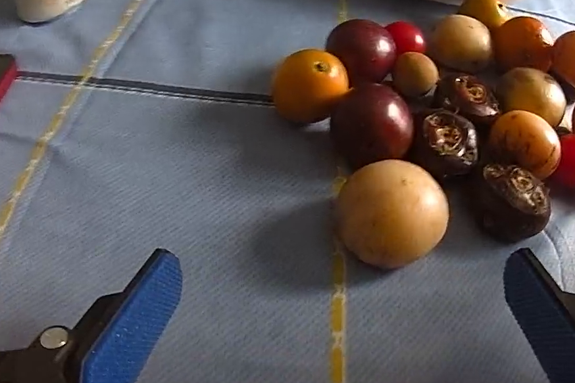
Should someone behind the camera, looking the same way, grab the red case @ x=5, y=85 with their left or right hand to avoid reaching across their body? left
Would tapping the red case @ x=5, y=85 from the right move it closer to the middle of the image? no
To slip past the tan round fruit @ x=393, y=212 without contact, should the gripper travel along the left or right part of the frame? left
